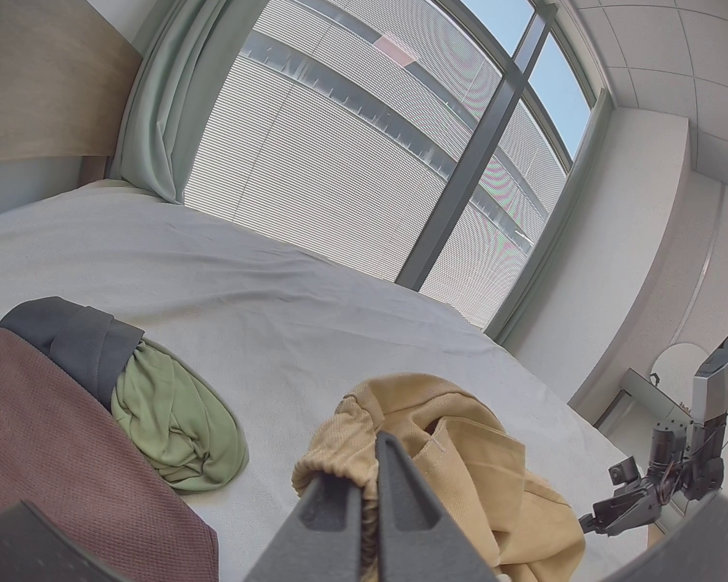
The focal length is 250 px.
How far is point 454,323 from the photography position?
1.172 meters

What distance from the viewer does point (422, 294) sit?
1.585m

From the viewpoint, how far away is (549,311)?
175.0 centimetres

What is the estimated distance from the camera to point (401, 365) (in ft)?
1.676

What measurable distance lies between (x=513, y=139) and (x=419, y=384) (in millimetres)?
1958

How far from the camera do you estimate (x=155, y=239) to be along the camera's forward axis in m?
0.453

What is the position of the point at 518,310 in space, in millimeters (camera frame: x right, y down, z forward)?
(1286, 147, 1880)

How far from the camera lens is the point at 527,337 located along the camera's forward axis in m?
1.833

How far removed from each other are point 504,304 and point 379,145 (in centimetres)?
152.5

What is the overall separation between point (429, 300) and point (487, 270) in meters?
0.677

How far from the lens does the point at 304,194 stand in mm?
1106

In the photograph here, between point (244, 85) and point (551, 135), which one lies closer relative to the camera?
point (244, 85)

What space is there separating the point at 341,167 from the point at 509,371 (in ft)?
3.788

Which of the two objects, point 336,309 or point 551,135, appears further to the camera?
point 551,135

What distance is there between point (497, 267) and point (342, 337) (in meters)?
1.719

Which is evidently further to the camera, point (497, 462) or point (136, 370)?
point (136, 370)

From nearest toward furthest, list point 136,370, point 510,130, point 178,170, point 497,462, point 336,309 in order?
point 497,462, point 136,370, point 336,309, point 178,170, point 510,130

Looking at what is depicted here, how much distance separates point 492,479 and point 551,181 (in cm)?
244.4

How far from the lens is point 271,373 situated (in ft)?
1.009

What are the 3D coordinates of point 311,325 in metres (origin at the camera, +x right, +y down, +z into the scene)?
(-0.104, 0.067, 0.483)

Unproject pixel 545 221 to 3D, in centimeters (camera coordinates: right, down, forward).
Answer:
(150.9, -59.6, 178.3)

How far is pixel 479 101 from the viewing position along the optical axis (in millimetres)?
1285

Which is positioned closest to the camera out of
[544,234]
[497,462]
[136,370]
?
[497,462]
